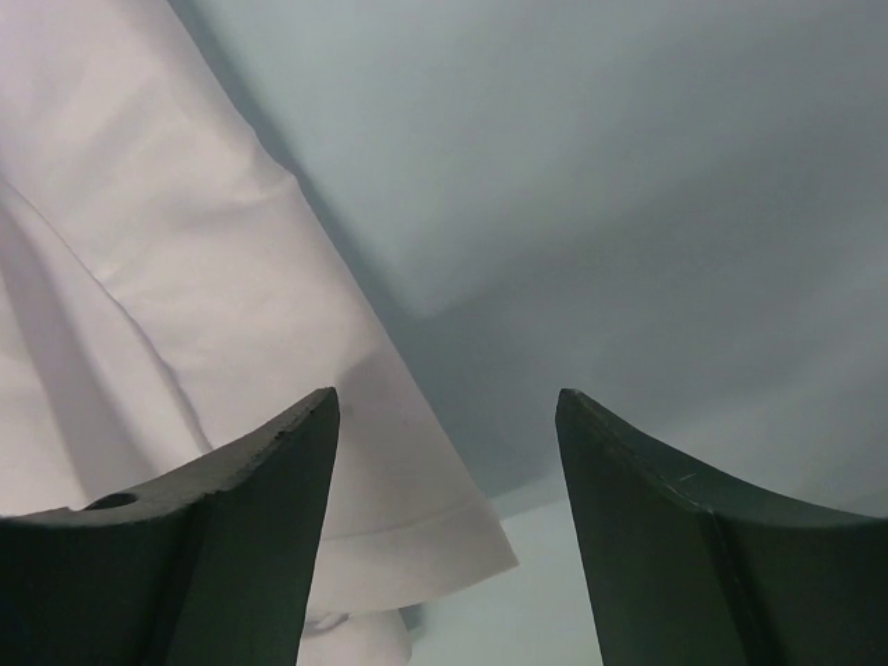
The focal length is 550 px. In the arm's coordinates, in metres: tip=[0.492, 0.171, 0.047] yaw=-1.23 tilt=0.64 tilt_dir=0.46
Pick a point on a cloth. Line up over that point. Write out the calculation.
Cloth: pixel (181, 299)
Going straight down, the gripper lands at: (451, 376)
Error right in the image ≈ -0.083 m
Error up in the image ≈ 0.024 m
Image right, in the arm's axes = (cos(yaw), sin(yaw)) = (cos(-1.23), sin(-1.23)) = (0.334, -0.942)
Image up, in the arm's axes = (-sin(yaw), cos(yaw)) = (0.942, 0.334)
Move = error right · image right + error up · image up = -0.083 · (0.334, -0.942) + 0.024 · (0.942, 0.334) = (-0.005, 0.086) m
Target = tip + move = (0.492, 0.171) + (-0.005, 0.086) = (0.487, 0.257) m
Length of the move = √((-0.005)² + 0.086²) = 0.086 m
Lined up already (within 0.02 m)? 0.086 ≥ 0.02, so no
